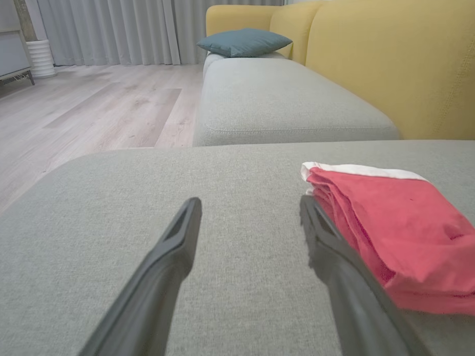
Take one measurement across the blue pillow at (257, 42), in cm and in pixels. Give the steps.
Real size ≈ 64.3 cm
Edge pixels: (198, 42), (290, 42)
Size in pixels = 290 − 198 = 92 px
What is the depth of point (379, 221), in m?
0.196
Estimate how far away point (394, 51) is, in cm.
74.0
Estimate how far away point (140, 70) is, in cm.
302.0
